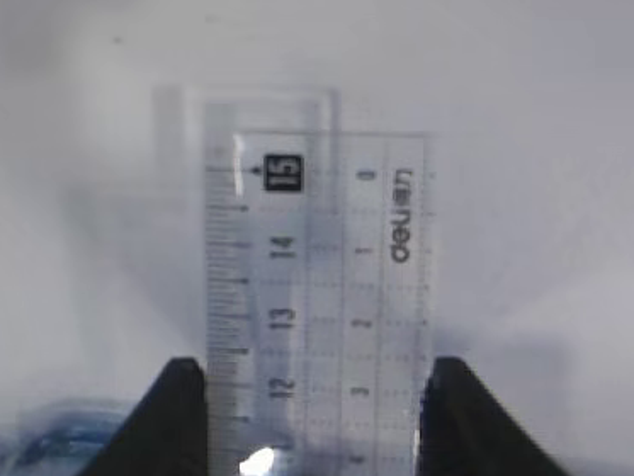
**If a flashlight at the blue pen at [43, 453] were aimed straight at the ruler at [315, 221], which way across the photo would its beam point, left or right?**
Right

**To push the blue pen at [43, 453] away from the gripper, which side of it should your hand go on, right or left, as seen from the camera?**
Right

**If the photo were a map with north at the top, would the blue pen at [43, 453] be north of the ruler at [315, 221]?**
No

